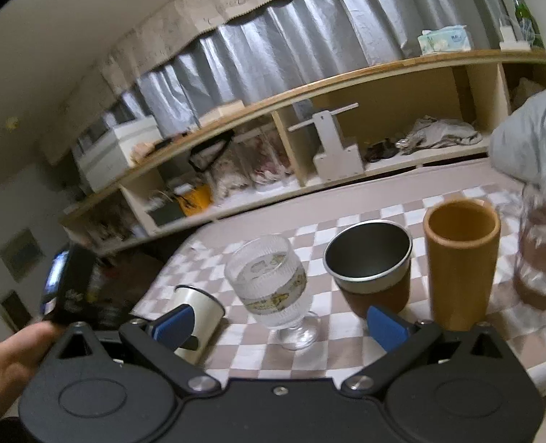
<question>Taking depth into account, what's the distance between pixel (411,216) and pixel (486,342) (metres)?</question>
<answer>0.371 metres.</answer>
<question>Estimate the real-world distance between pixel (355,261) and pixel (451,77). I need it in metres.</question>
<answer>0.903 metres.</answer>
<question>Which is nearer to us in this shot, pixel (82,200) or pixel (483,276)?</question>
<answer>Pixel (483,276).</answer>
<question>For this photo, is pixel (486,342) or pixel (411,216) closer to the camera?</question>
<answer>Pixel (486,342).</answer>
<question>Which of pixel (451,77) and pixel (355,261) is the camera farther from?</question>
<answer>Pixel (451,77).</answer>
